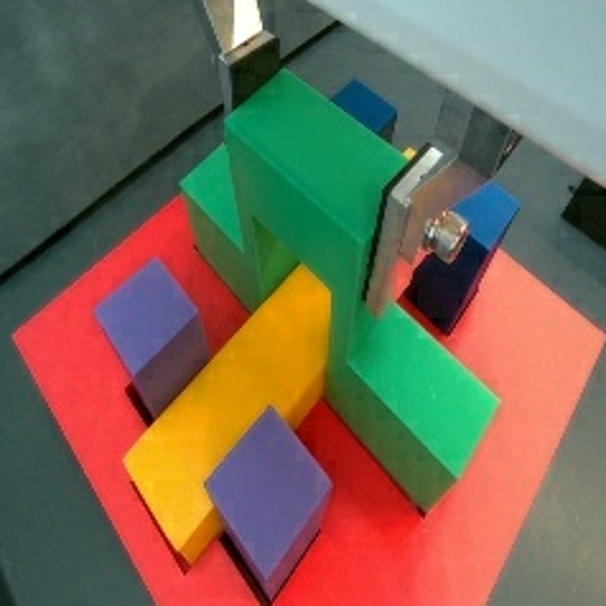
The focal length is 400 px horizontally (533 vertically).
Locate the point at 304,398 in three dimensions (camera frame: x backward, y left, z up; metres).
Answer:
(-0.178, 0.000, -0.032)

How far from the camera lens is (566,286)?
304 millimetres

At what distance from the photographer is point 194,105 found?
353mm

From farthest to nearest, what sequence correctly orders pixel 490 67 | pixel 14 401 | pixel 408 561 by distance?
pixel 14 401 → pixel 408 561 → pixel 490 67

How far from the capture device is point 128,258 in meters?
0.23

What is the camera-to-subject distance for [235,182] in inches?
5.96

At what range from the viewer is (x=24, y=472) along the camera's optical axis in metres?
0.23

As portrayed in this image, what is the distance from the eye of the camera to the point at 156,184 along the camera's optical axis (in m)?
0.33

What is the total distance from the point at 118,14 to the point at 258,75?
0.24 meters

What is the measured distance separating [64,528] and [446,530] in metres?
0.20

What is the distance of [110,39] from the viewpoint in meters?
0.31

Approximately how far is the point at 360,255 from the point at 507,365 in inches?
5.33

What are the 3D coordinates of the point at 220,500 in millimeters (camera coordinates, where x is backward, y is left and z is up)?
(-124, 26, -46)

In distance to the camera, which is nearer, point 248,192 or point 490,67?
point 490,67

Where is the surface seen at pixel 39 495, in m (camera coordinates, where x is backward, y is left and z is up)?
(-0.223, 0.152, -0.083)

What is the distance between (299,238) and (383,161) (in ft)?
0.11

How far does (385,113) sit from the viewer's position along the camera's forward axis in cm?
20.8

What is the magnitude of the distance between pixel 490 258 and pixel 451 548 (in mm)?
103

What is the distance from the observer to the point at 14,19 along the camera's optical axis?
0.27m

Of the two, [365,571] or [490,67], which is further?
[365,571]

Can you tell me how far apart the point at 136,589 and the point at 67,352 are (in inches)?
3.96

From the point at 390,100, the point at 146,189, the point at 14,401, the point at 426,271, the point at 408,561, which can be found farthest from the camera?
the point at 390,100

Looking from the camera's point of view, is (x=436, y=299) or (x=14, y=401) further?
(x=14, y=401)
